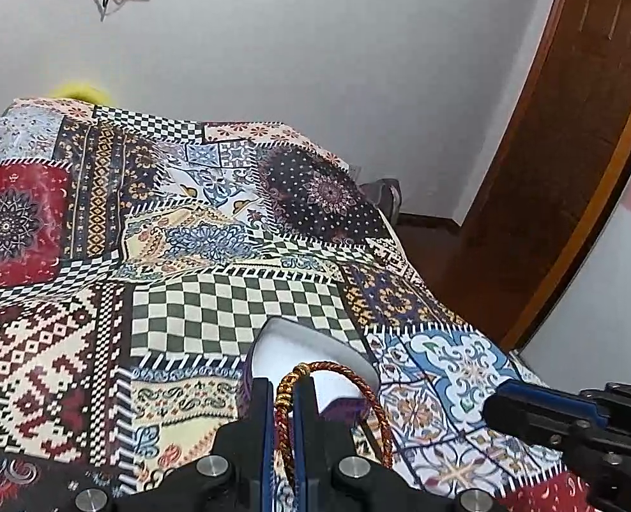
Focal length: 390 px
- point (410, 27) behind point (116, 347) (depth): 121.4 cm
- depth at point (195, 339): 29.2 cm
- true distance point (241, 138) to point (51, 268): 48.4 cm
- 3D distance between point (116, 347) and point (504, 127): 222.8 cm
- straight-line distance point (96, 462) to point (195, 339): 12.8 cm
